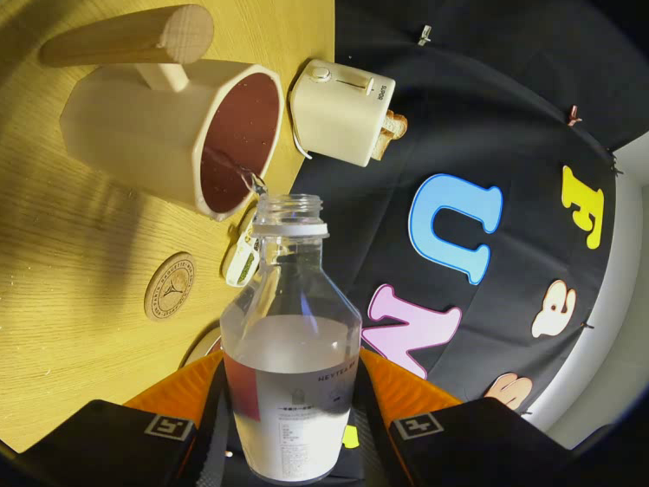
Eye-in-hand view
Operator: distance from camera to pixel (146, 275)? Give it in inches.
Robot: 8.9 inches or so.
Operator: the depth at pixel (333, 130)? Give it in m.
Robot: That's 0.458 metres.
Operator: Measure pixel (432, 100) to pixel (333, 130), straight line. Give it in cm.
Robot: That's roughly 60.1 centimetres.
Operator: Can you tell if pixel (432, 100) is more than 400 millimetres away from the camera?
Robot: yes
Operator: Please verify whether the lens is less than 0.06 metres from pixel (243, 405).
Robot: no
